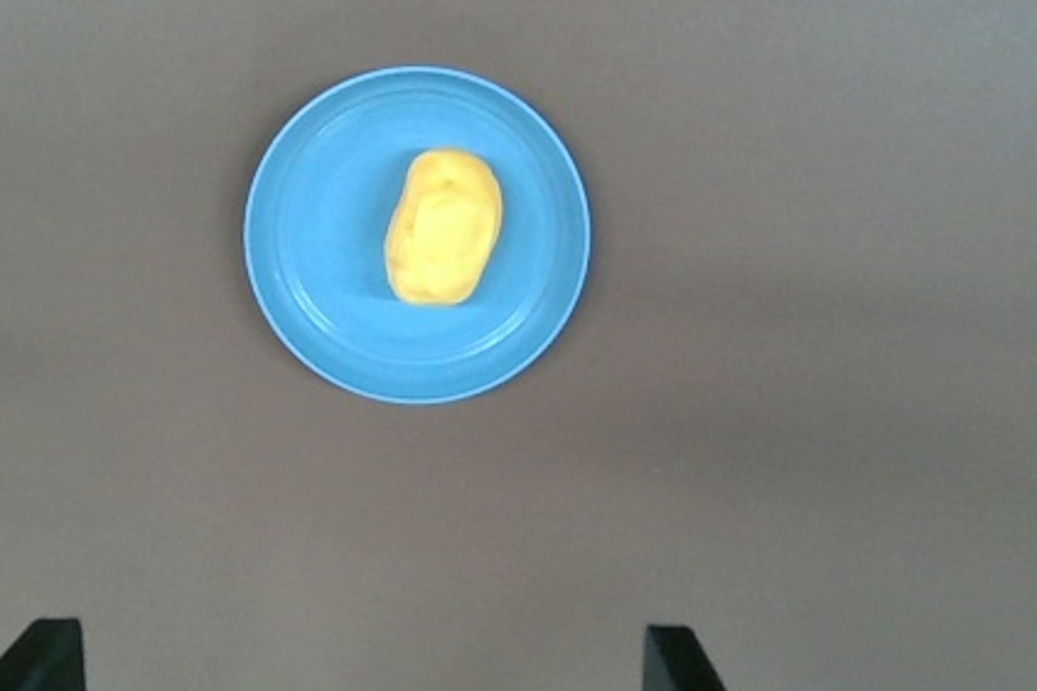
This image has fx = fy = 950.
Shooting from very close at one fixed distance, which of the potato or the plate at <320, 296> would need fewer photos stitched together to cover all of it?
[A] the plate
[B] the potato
[B] the potato
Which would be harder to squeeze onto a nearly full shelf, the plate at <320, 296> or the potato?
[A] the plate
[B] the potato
[A] the plate
